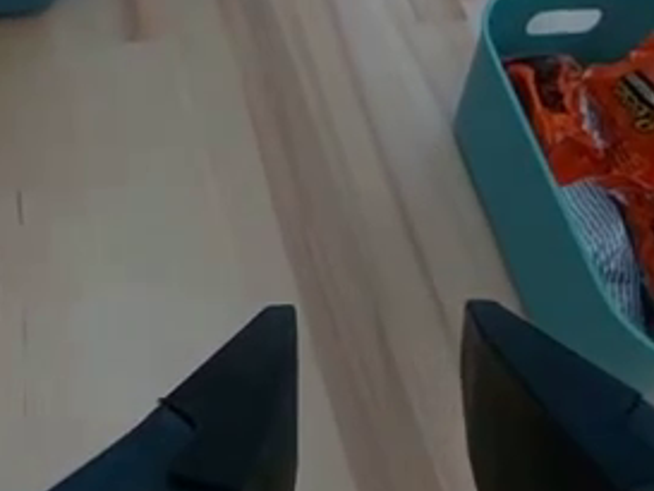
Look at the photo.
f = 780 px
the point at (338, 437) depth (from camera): 260 millimeters.
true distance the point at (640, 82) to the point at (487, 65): 52 millimeters.
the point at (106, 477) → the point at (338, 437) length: 205 millimeters.
